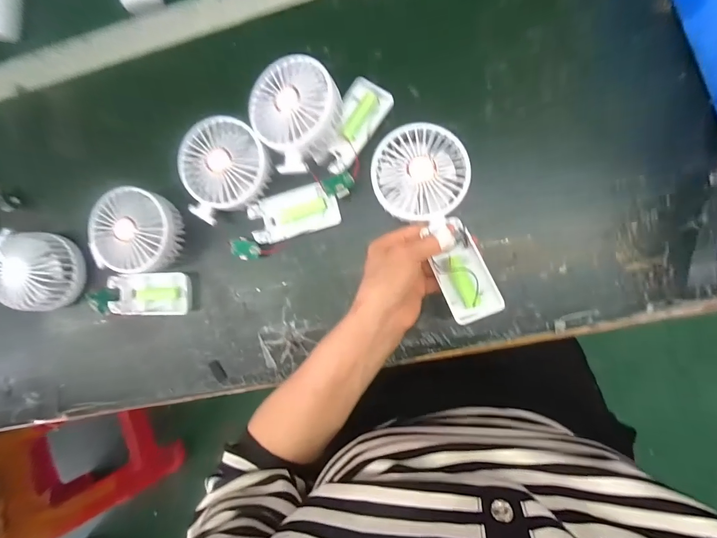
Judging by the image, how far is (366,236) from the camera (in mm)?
371

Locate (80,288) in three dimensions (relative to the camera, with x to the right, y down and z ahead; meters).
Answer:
(-0.320, 0.023, 0.398)

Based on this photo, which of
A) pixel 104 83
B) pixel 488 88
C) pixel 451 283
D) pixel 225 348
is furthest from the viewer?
pixel 104 83

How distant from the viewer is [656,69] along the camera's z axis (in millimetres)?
317

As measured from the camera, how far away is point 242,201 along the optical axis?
34.2cm

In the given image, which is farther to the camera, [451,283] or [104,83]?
[104,83]

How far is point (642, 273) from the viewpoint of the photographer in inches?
12.83

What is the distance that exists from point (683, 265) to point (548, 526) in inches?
10.84

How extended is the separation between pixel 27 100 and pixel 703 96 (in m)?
0.71

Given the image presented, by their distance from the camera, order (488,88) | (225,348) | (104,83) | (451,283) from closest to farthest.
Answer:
(451,283), (488,88), (225,348), (104,83)

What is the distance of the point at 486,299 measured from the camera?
30.2 centimetres

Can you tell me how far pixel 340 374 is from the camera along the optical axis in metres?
0.29

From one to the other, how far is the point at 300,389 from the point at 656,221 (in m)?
0.36

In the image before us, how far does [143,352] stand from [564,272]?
1.500ft

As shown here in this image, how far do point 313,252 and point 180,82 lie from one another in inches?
12.73

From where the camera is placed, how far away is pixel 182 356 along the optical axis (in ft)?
1.28

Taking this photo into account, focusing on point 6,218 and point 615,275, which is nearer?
point 615,275

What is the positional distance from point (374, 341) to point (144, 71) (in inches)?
17.93

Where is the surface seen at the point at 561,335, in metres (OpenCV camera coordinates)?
(0.195, 0.064, 0.333)

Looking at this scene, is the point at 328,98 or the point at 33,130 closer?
the point at 328,98

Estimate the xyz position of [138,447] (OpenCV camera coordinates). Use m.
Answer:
(-0.682, 0.554, 1.072)

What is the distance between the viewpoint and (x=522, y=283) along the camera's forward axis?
341 mm

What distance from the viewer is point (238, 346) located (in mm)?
382
